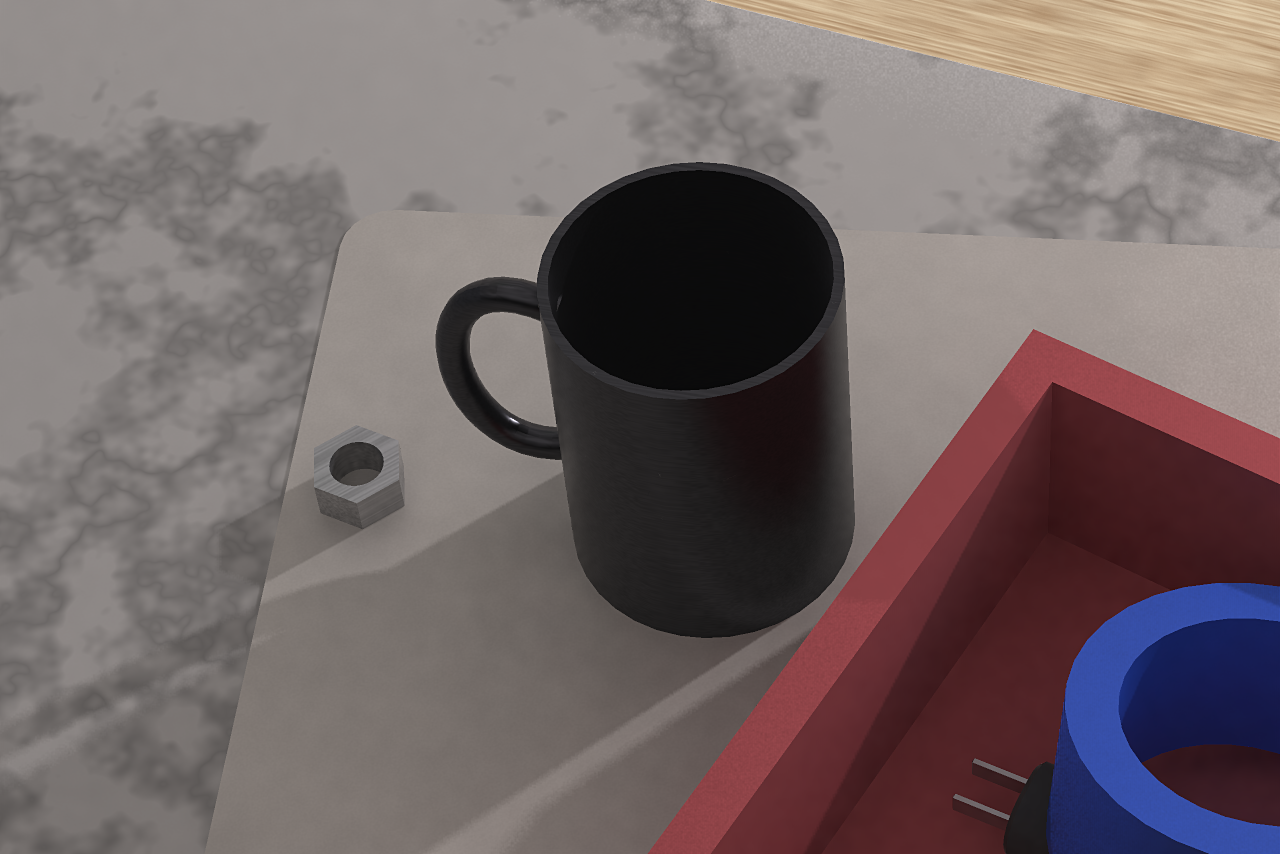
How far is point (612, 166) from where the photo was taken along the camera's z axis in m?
1.153

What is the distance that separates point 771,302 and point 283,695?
0.183 meters

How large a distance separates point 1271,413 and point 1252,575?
8.5 centimetres

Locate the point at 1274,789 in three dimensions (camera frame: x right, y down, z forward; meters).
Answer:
(0.177, 0.101, 0.989)

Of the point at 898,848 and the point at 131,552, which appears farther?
the point at 131,552

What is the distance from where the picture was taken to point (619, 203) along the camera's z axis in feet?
3.279

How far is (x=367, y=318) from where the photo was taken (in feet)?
3.677

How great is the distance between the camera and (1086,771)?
90.7 centimetres

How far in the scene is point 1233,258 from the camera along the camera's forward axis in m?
1.110

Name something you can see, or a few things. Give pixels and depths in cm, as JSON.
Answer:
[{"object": "mug", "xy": [688, 466], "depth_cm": 97.1}]

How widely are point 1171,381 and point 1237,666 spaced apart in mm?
144

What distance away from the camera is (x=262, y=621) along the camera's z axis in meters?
1.053

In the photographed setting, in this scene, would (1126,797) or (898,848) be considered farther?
(898,848)

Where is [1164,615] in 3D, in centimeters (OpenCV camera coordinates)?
(14.0, 5.0, 95.0)

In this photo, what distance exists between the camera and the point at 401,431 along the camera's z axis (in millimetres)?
1092

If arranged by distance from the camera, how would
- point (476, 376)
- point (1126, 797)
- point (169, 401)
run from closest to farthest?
1. point (1126, 797)
2. point (476, 376)
3. point (169, 401)

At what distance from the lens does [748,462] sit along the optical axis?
38.32 inches

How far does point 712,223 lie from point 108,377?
0.712 feet
